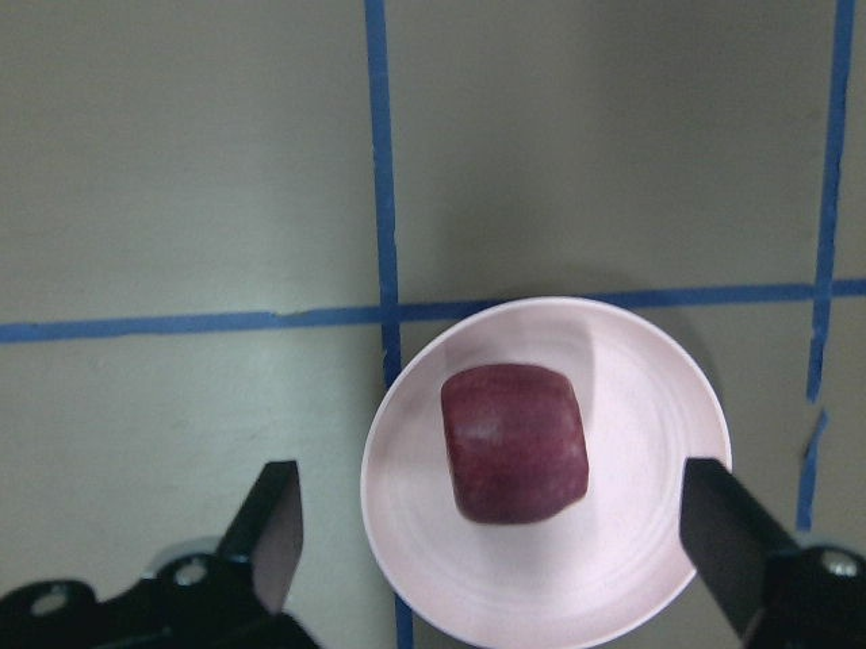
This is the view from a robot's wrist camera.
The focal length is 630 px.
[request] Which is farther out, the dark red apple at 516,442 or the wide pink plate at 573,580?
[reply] the wide pink plate
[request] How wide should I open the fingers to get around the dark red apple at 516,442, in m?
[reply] 0.060 m
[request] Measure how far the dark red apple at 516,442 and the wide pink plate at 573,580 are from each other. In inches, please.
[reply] 5.6 in
